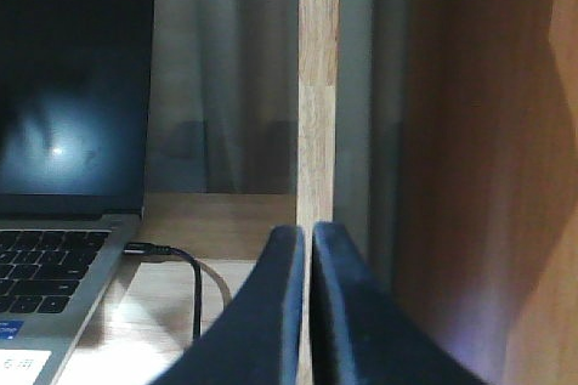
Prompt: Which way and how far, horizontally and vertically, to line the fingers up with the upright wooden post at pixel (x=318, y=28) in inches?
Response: right by 0.3; up by 0.4

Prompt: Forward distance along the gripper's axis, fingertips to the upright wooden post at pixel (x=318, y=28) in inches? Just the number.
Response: 6.6

